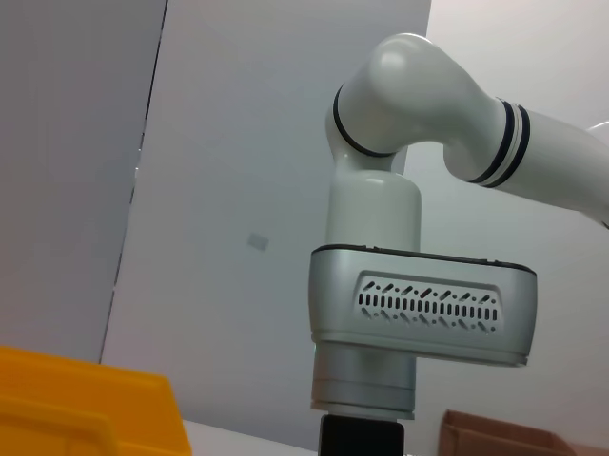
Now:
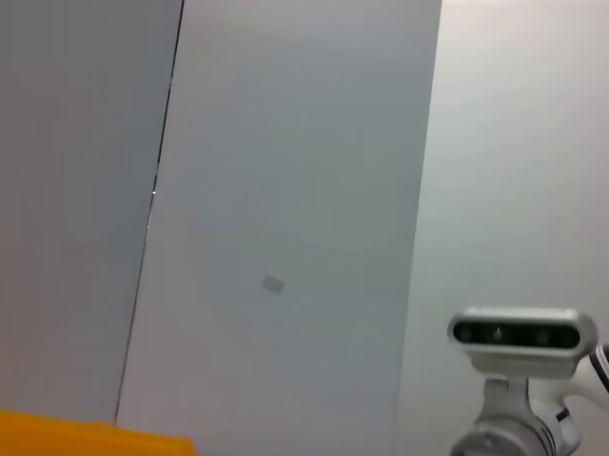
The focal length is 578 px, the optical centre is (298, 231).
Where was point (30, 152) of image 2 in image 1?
[14, 94]
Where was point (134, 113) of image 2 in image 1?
[121, 63]
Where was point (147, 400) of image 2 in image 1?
[129, 349]
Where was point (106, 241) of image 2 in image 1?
[89, 190]
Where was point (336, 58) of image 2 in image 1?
[326, 16]
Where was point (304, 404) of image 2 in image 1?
[282, 357]
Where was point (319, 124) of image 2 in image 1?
[307, 83]
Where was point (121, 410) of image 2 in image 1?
[102, 358]
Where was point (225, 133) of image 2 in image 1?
[212, 88]
